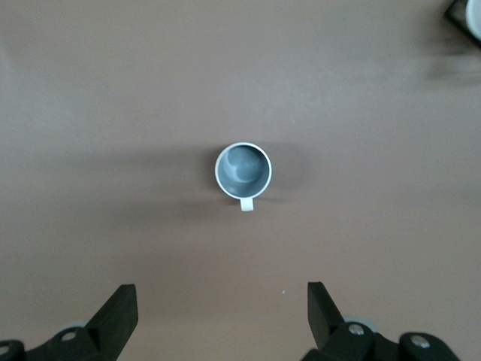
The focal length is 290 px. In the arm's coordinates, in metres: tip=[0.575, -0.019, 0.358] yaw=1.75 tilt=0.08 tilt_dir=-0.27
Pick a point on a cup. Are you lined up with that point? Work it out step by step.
Cup: pixel (243, 165)
Spot straight below the gripper: (241, 176)
Gap right in the picture: about 0.003 m
Gap up in the picture: about 0.022 m
Picture right, in the arm's axes = (cos(yaw), sin(yaw)) = (cos(1.75), sin(1.75)) = (-0.178, 0.984)
Picture up, in the arm's axes = (-sin(yaw), cos(yaw)) = (-0.984, -0.178)
Move = gap right * picture right + gap up * picture up = 0.003 * (-0.178, 0.984) + 0.022 * (-0.984, -0.178) = (-0.022, -0.001) m
New position = tip + move = (0.575, -0.019) + (-0.022, -0.001) = (0.553, -0.020) m
Distance to move = sqrt((-0.022)^2 + (-0.001)^2) = 0.022 m
Lined up (within 0.02 m)? 0.022 >= 0.02, so no
